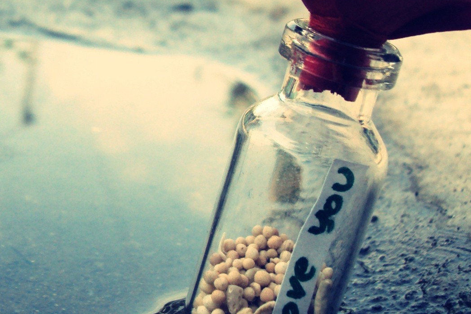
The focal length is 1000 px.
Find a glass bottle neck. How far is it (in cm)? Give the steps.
Pixel: (329, 98)
Opposite edges: (282, 84), (372, 109)
Size in pixels = √((372 − 282)² + (109 − 84)²) = 93 px
Actual size ≈ 1.5 cm
Distance = focal length × actual size ÷ size in pixels = 1000 × 1.5 ÷ 93 = 16.1 cm
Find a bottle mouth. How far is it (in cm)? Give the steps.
Pixel: (339, 58)
Opposite edges: (280, 40), (396, 75)
Size in pixels = √((396 − 280)² + (75 − 40)²) = 121 px
Actual size ≈ 1.9 cm
Distance = focal length × actual size ÷ size in pixels = 1000 × 1.9 ÷ 121 = 15.7 cm
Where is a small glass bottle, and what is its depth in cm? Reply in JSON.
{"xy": [293, 206], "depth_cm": 17.2}
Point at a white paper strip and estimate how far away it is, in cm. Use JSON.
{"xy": [312, 255], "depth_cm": 16.0}
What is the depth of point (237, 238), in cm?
17.4
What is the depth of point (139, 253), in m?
0.20
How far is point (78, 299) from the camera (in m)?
0.18
